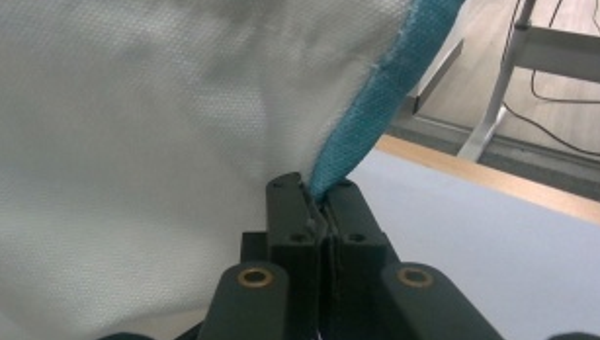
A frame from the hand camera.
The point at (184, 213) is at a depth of 14.1 centimeters.
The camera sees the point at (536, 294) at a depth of 28.4 centimeters.
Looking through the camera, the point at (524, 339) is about 25.7 centimeters away.
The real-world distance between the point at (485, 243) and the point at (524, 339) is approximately 7.8 centimeters.
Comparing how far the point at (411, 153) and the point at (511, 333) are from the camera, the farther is the point at (411, 153).
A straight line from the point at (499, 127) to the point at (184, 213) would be 179.5 centimeters long.
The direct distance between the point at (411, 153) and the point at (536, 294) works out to 18.9 centimeters.
